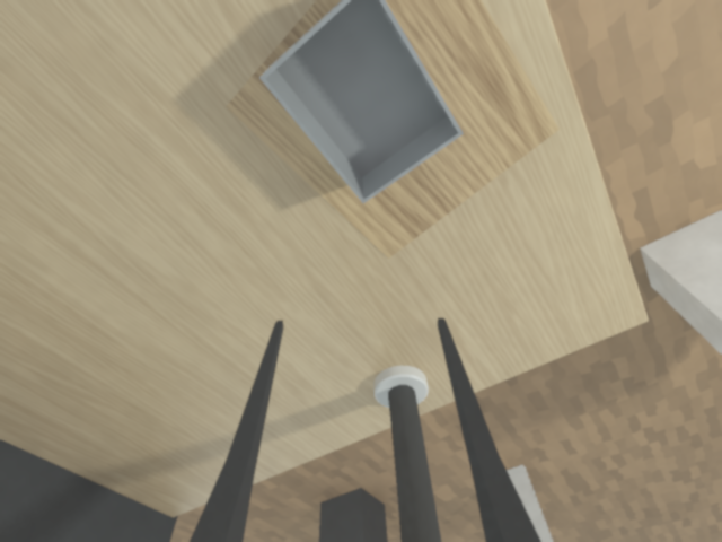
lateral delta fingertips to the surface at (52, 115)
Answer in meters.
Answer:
Around 0.31 meters to the left.
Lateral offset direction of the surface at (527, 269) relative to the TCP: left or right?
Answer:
Should be right.
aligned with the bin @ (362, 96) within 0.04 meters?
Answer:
yes
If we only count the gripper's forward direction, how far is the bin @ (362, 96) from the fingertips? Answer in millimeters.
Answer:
312 millimeters forward.
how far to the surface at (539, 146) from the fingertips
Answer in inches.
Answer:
I'd put it at 15 inches.
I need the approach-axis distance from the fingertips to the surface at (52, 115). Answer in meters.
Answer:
0.31 meters more.
